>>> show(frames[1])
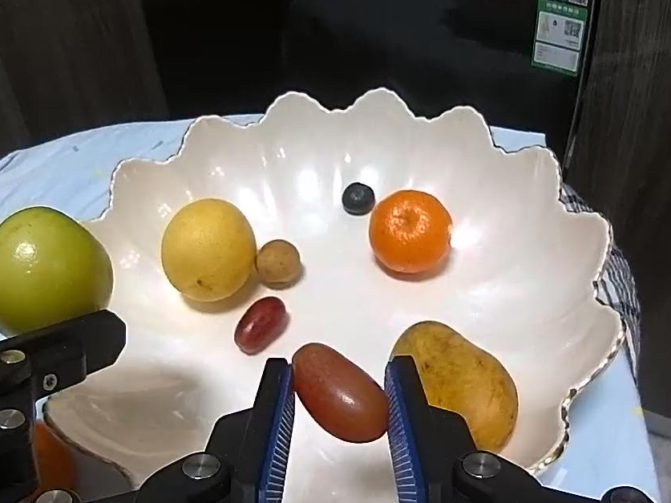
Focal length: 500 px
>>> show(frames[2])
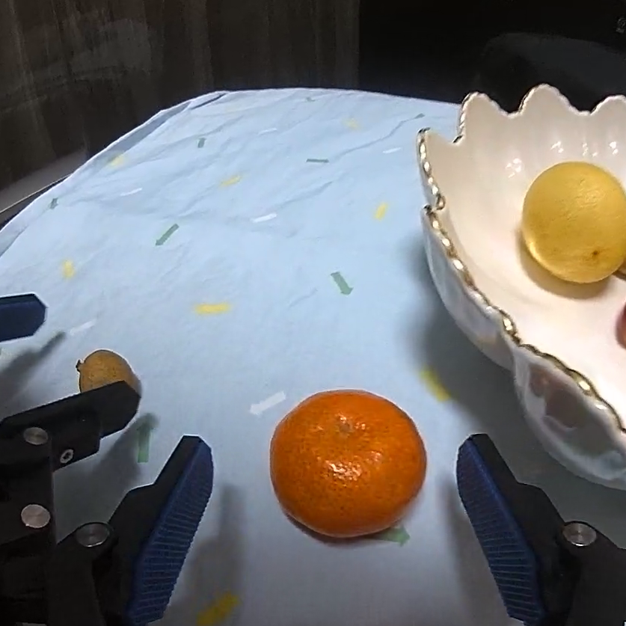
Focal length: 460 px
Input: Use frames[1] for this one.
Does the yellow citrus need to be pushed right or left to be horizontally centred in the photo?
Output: right
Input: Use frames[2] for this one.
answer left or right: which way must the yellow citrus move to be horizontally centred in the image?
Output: left
